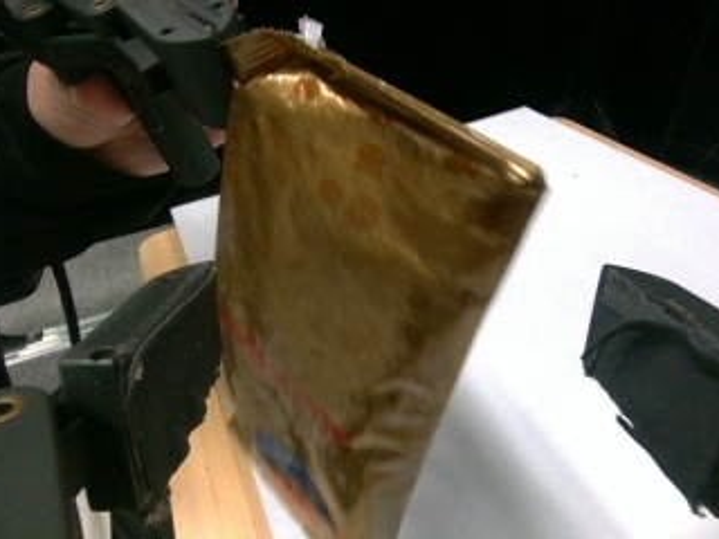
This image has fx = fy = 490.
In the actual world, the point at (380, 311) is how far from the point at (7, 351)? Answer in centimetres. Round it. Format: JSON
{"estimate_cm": 162}
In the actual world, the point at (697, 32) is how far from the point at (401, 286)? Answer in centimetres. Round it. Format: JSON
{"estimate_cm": 163}
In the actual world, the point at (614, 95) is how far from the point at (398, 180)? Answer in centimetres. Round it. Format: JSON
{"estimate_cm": 171}
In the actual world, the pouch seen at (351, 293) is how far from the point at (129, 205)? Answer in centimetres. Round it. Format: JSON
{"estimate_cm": 24}
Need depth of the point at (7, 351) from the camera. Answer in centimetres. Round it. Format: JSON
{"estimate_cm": 135}
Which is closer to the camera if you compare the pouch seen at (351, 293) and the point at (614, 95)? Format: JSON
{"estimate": "pouch seen at (351, 293)"}
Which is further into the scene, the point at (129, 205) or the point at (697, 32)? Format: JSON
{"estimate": "point at (697, 32)"}
